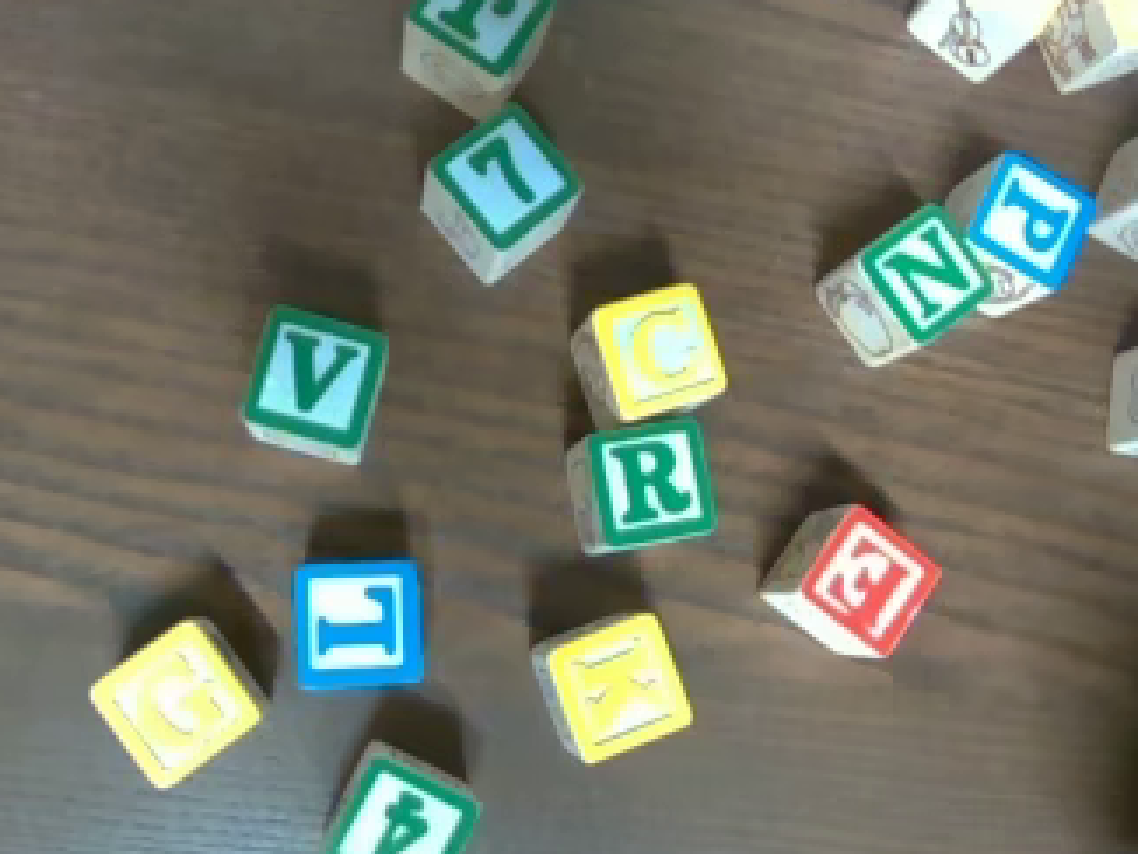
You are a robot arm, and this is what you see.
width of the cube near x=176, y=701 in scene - 1.3 inches
